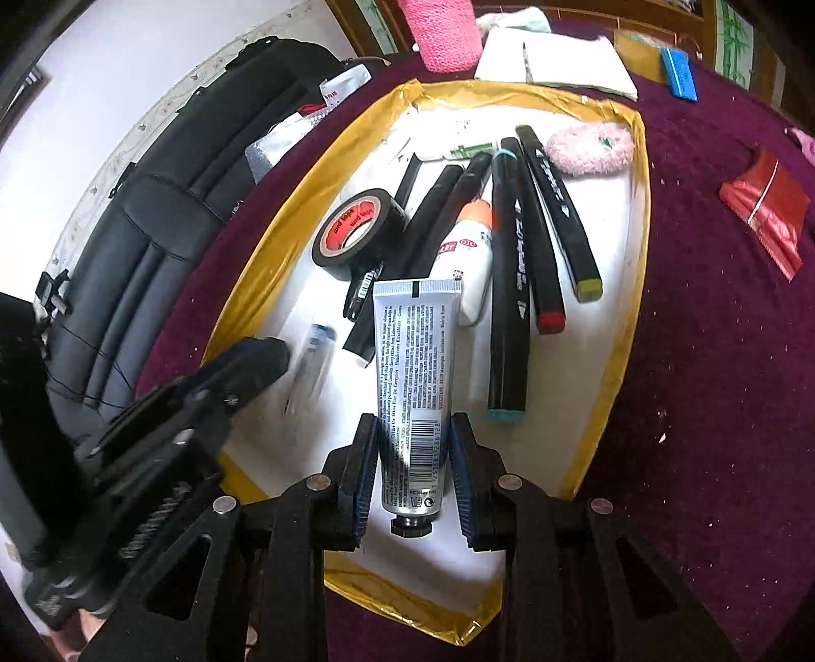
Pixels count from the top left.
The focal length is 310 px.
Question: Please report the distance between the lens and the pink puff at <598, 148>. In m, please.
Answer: 0.12

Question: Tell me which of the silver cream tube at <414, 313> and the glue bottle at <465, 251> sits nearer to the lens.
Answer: silver cream tube

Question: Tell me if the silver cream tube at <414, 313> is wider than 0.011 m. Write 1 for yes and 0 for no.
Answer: 1

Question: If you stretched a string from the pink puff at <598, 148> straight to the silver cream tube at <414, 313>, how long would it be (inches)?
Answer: 6

